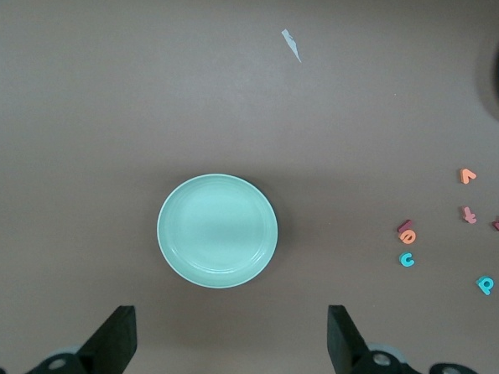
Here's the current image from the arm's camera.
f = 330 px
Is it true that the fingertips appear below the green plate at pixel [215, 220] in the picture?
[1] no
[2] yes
[2]
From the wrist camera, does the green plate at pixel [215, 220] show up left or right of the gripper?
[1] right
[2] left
[2]
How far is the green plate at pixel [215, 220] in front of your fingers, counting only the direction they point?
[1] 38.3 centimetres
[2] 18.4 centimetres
[1]
